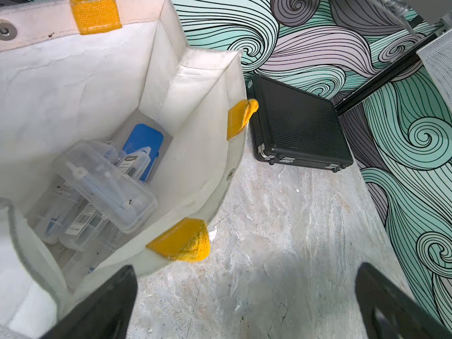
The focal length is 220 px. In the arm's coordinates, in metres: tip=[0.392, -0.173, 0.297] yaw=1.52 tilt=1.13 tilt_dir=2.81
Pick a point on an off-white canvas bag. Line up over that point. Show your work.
Off-white canvas bag: at (34, 77)
Going straight down, the gripper lands at: (138, 293)
Offset right in the picture ≈ -0.152 m
Offset up in the picture ≈ 0.153 m
Picture right, in the arm's axes = (cos(yaw), sin(yaw)) = (cos(1.52), sin(1.52)) = (0.051, 0.999)
Picture up, in the arm's axes = (-sin(yaw), cos(yaw)) = (-0.999, 0.051)
Move = offset right * picture right + offset up * picture up = -0.152 * (0.051, 0.999) + 0.153 * (-0.999, 0.051) = (-0.161, -0.144) m
Target = tip + move = (0.392, -0.173) + (-0.161, -0.144) = (0.231, -0.317) m
Length of the move = sqrt((-0.161)^2 + (-0.144)^2) = 0.216 m
Lined up to begin with (within 0.02 m)? 0.216 >= 0.02, so no
